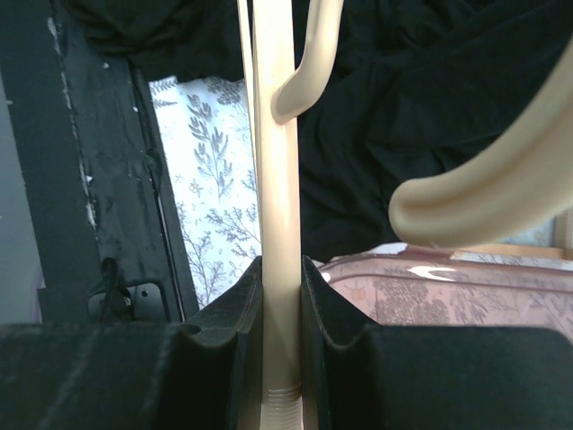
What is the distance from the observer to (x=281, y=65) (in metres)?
0.10

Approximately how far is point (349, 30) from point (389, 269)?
0.801 feet

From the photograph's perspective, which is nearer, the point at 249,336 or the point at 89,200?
the point at 249,336

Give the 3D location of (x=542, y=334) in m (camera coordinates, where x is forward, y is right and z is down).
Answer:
(0.033, 0.025, 0.011)

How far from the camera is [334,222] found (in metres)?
0.34

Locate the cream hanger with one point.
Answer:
[276,179]

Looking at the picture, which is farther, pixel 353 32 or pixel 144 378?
pixel 353 32

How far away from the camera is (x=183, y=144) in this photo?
0.35m

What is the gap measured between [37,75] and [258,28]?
13.51 inches

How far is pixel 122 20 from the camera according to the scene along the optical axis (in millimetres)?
309

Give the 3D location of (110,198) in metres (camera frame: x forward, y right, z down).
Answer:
(0.346, -0.173, -0.016)

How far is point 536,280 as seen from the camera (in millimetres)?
280

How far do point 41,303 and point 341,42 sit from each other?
0.39 m

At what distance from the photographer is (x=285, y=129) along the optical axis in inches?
4.00

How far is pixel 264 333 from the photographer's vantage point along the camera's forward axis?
4.13 inches

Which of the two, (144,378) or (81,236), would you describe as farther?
(81,236)

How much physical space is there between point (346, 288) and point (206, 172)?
0.607 feet

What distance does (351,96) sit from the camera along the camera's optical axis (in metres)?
0.32
